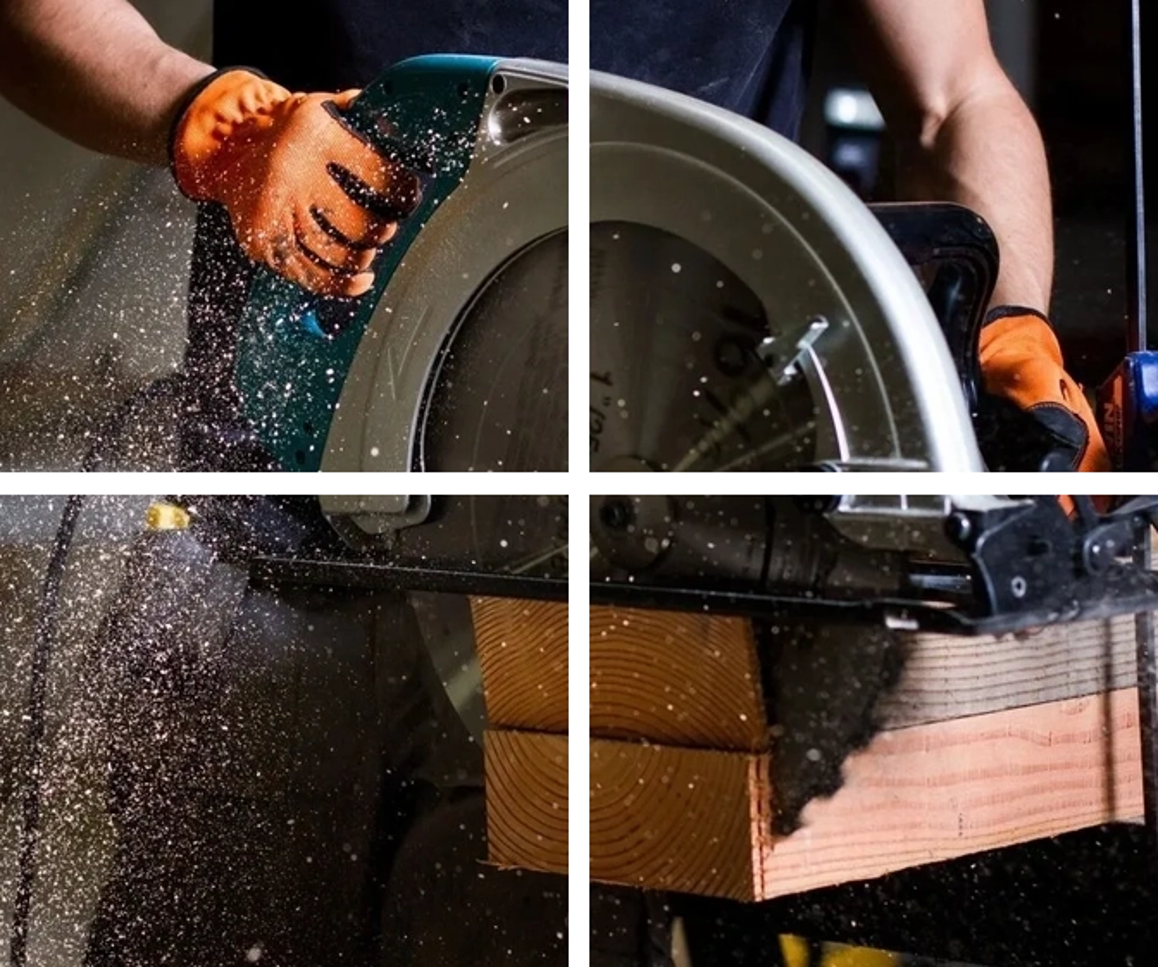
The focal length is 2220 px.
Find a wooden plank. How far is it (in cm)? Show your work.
Position in the image: (731, 671)
Edges: (483, 671), (1134, 671)
Size in the image = 1134 − 483 = 651 px
True size ≈ 32.0 cm
Distance = focal length × true size / size in the image = 2220 × 32.0 / 651 = 109.1 cm
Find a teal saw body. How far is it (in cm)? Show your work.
Position in the image: (666, 316)
Edges: (252, 305), (955, 368)
Size in the image = √((955 − 252)² + (368 − 305)²) = 706 px
True size ≈ 35.7 cm
Distance = focal length × true size / size in the image = 2220 × 35.7 / 706 = 112.3 cm
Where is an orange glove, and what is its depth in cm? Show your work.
Position in the image: (292, 180)
Edges: (190, 97), (376, 249)
Size in the image = √((376 − 190)² + (249 − 97)²) = 240 px
True size ≈ 13.7 cm
Distance = focal length × true size / size in the image = 2220 × 13.7 / 240 = 126.7 cm
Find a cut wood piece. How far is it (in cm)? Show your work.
Position in the image: (843, 829)
Edges: (491, 829), (1138, 773)
Size in the image = √((1138 − 491)² + (829 − 773)²) = 649 px
True size ≈ 32.0 cm
Distance = focal length × true size / size in the image = 2220 × 32.0 / 649 = 109.5 cm
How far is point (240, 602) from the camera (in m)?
1.319
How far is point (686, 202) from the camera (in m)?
1.089
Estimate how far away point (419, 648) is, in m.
1.270
